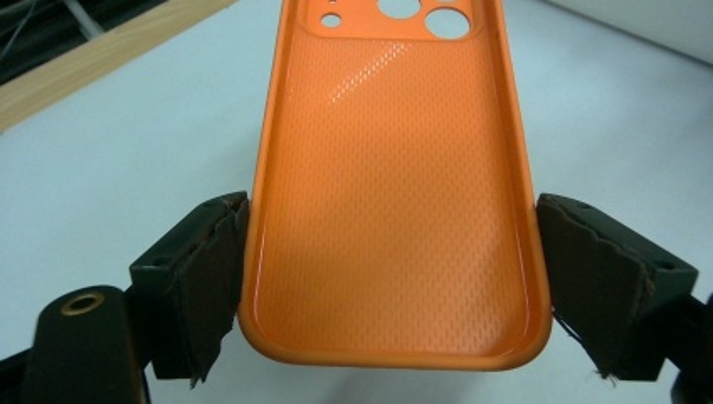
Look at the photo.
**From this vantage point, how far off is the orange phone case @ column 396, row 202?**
10.2 centimetres

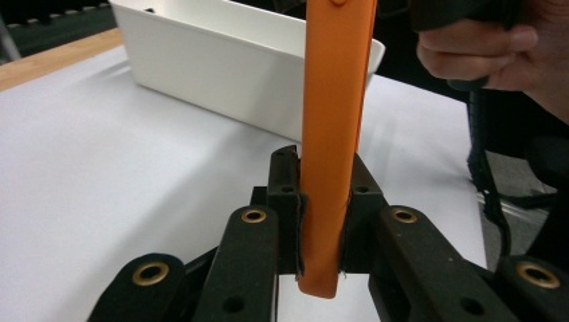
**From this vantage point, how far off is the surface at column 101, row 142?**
27.5 centimetres

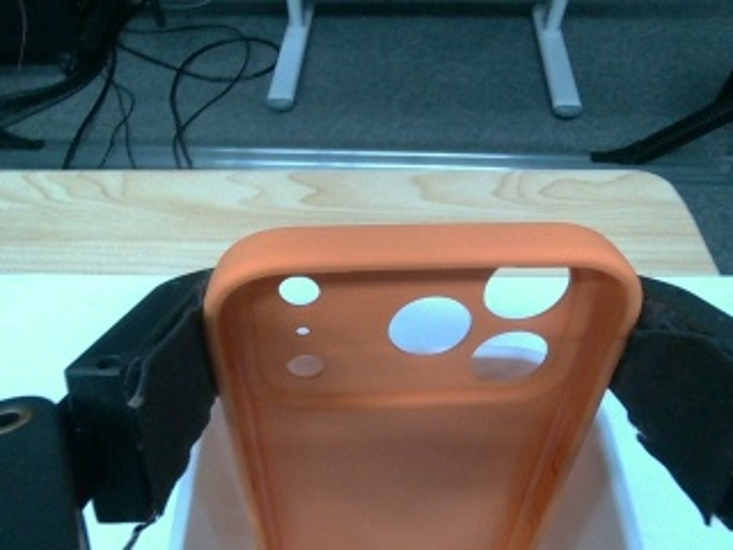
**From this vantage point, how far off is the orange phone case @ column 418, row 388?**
9.8 centimetres

